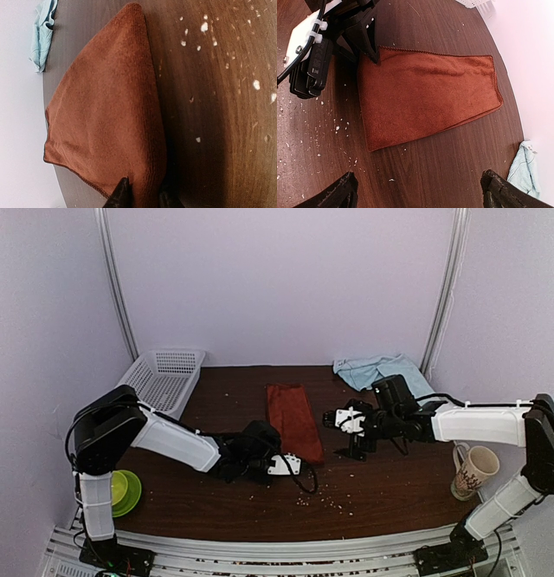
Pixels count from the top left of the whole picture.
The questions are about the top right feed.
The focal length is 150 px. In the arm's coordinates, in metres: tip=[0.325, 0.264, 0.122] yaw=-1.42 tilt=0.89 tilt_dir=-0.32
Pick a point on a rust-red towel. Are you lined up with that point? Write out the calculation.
Rust-red towel: at (424, 95)
Where the gripper would land if lowered vertically: (380, 168)
Offset right in the image ≈ 0.061 m
Offset up in the image ≈ 0.110 m
Image right, in the arm's axes = (cos(yaw), sin(yaw)) = (cos(-1.42), sin(-1.42)) = (0.150, -0.989)
Image up, in the arm's axes = (-sin(yaw), cos(yaw)) = (0.989, 0.150)
Move = offset right × image right + offset up × image up = 0.061 × (0.150, -0.989) + 0.110 × (0.989, 0.150) = (0.118, -0.044) m
Target = tip + move = (0.325, 0.264) + (0.118, -0.044) = (0.443, 0.220) m
Distance to move = √(0.118² + (-0.044)²) = 0.126 m
Lined up (within 0.02 m)? 0.126 ≥ 0.02, so no
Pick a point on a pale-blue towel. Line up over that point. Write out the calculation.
Pale-blue towel: at (524, 169)
Where the gripper would land if lowered vertically: (380, 168)
Offset right in the image ≈ 0.414 m
Offset up in the image ≈ -0.060 m
Image right, in the arm's axes = (cos(yaw), sin(yaw)) = (cos(-1.42), sin(-1.42)) = (0.150, -0.989)
Image up, in the arm's axes = (-sin(yaw), cos(yaw)) = (0.989, 0.150)
Move = offset right × image right + offset up × image up = 0.414 × (0.150, -0.989) + (-0.060) × (0.989, 0.150) = (0.003, -0.418) m
Target = tip + move = (0.325, 0.264) + (0.003, -0.418) = (0.328, -0.154) m
Distance to move = √(0.003² + (-0.418)²) = 0.418 m
Already lined up (within 0.02 m)? 0.418 ≥ 0.02, so no
